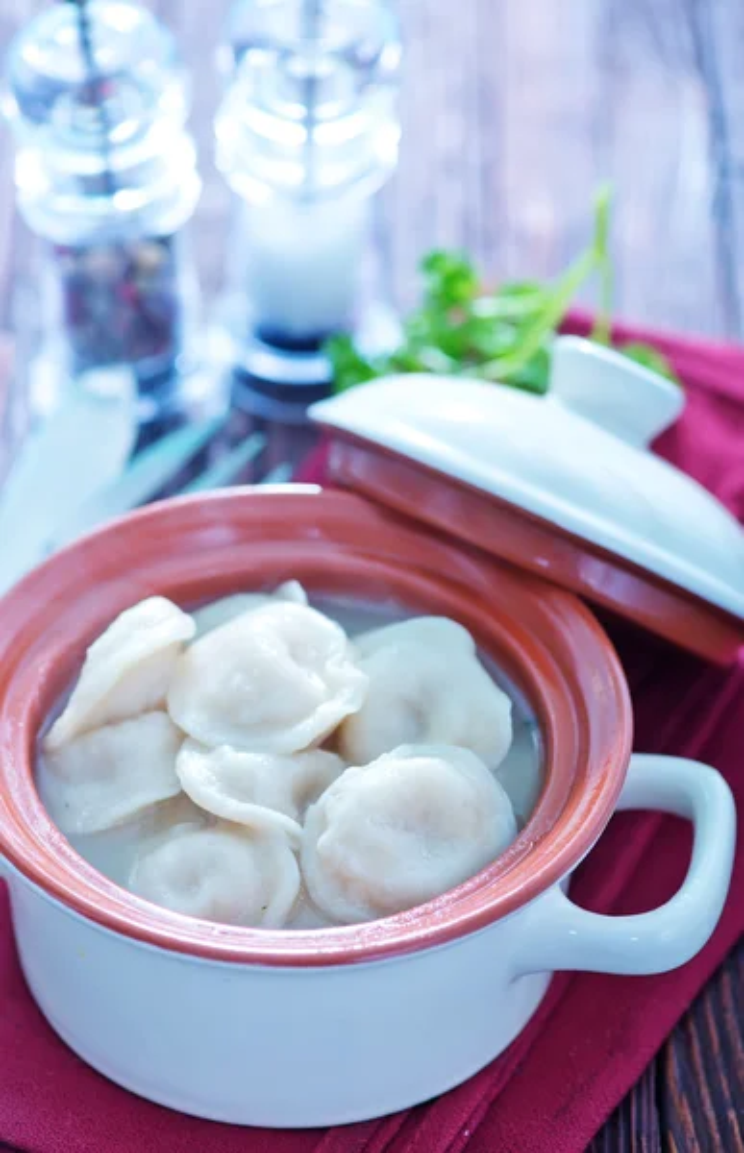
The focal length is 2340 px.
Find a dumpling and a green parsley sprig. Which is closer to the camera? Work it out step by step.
Dumpling: at (402, 831), depth ~ 45.7 cm
Green parsley sprig: at (493, 321), depth ~ 62.9 cm
Comparison: 45.7 < 62.9
Closer to the camera: dumpling
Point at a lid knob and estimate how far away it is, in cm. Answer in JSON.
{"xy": [614, 391], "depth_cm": 53.9}
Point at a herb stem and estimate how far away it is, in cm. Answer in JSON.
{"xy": [543, 319], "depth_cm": 60.9}
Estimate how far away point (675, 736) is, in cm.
53.7
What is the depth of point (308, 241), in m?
0.621
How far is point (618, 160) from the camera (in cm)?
73.2
